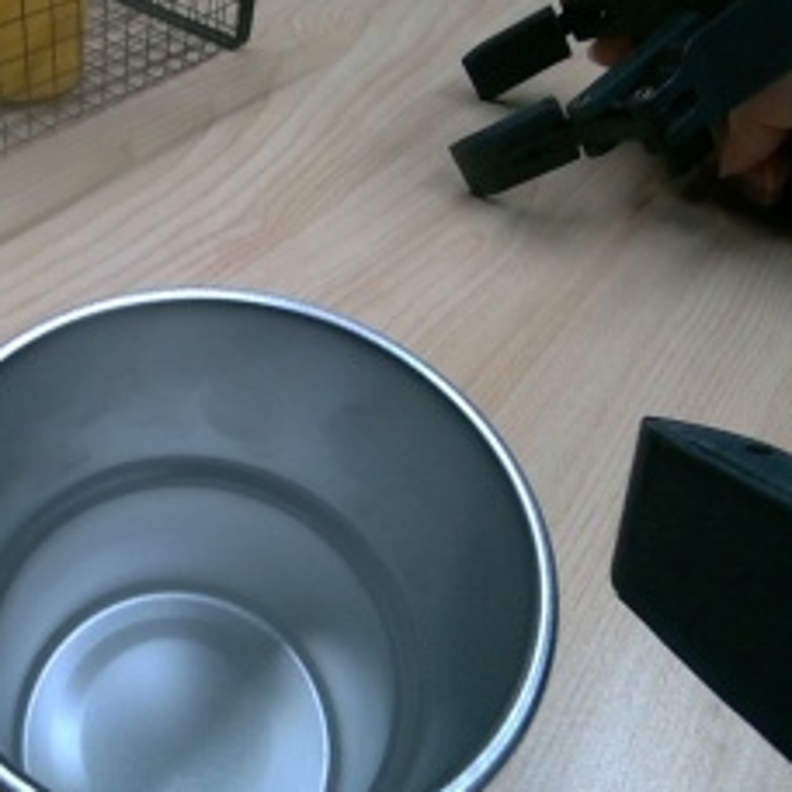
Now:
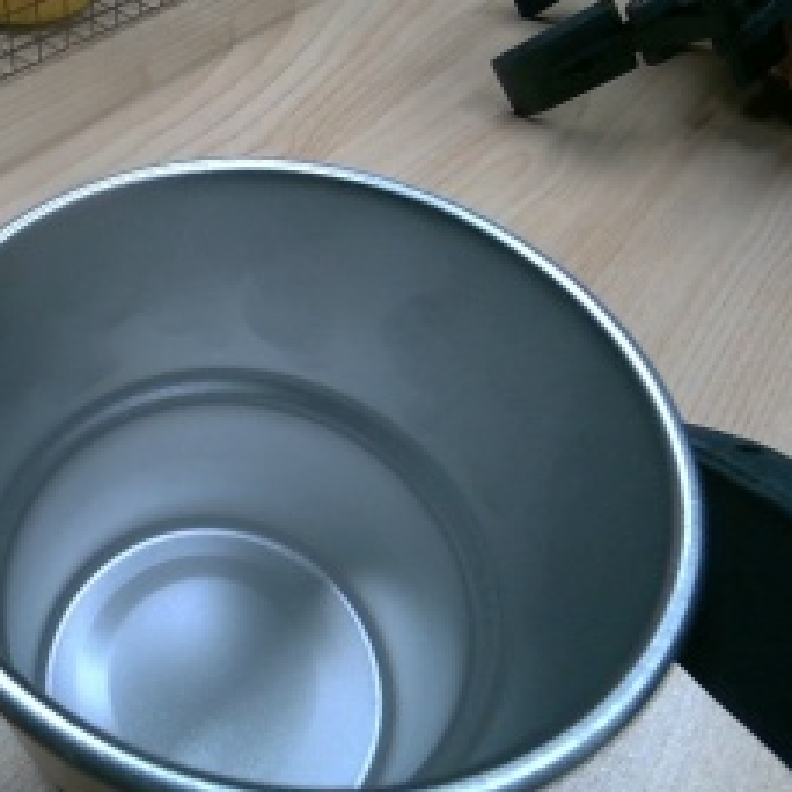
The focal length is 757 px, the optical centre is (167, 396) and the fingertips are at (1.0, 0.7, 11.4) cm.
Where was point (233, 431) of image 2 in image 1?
[195, 509]
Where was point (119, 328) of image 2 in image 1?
[93, 425]
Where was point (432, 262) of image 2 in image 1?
[358, 379]
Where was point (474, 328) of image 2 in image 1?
[397, 434]
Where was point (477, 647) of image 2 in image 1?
[402, 709]
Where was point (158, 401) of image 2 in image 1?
[128, 482]
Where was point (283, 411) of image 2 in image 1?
[238, 493]
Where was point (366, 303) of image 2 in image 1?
[306, 409]
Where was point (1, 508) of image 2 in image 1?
out of view
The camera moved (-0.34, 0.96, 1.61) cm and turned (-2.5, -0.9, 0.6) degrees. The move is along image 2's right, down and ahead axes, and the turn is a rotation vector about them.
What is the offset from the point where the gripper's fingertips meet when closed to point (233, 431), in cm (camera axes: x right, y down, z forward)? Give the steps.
In image 1: (195, 509)
Lens distortion: small
With the camera's turn undone = (195, 509) rotated by (2.5, 0.9, -0.6) degrees = (208, 475)
Parallax in y = 475 - 431 = 44 px
Pixels from centre = 475 - 396 = 79 px
Depth = (focal length · move down - pixels from centre · move ahead) / parallax = (757 · 0.96 - 79 · 1.61) / 44 = (726.72 - 127.19) / 44 = 599.53 / 44 = 13.6 cm
Right of the camera = (x - centre x) · depth / focal length = (233 - 167) · 13.6 / 757 = 1.2 cm
Down from the camera = (y - centre y) · depth / focal length = (431 - 396) · 13.6 / 757 = 0.6 cm
From the fingertips = (right, down, depth) - fingertips = (1.2, 0.6, 13.6) - (1.0, 0.7, 11.4) = (0.2, -0.1, 2.2) cm
Between the fingers? no
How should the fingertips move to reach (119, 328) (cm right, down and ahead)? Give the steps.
In image 1: (93, 425)
Lens distortion: small
With the camera's turn undone = (93, 425) rotated by (2.5, 0.9, -0.6) degrees = (105, 393)
Parallax in y = 393 - 328 = 65 px
Pixels from centre = 393 - 396 = -3 px
Depth = (focal length · move down - pixels from centre · move ahead) / parallax = (757 · 0.96 - (-3) · 1.61) / 65 = (726.72 - (-4.83)) / 65 = 731.55 / 65 = 11.3 cm
Right of the camera = (x - centre x) · depth / focal length = (119 - 167) · 11.3 / 757 = -0.7 cm
Down from the camera = (y - centre y) · depth / focal length = (328 - 396) · 11.3 / 757 = -1.0 cm
From the fingertips = (right, down, depth) - fingertips = (-0.7, -1.0, 11.3) - (1.0, 0.7, 11.4) = (-1.7, -1.7, -0.1) cm
Between the fingers? maybe
